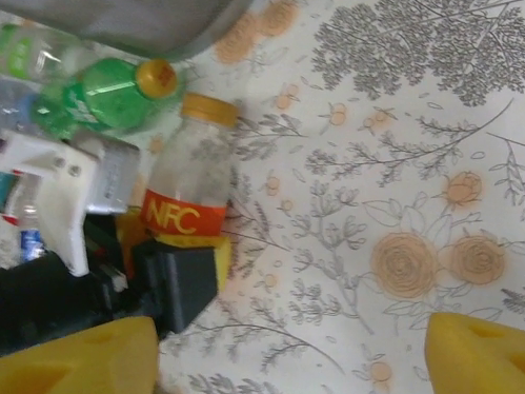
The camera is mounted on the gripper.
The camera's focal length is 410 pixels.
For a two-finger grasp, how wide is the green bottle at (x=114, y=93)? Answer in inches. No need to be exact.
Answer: 2 in.
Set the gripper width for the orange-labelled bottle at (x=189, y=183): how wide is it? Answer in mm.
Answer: 51 mm.
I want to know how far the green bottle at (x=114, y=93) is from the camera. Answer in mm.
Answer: 336 mm.
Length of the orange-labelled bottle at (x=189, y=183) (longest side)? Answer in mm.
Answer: 96 mm.
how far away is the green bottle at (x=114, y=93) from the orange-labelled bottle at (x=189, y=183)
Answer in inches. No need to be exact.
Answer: 5 in.
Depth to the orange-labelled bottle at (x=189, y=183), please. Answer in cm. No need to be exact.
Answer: 27 cm.
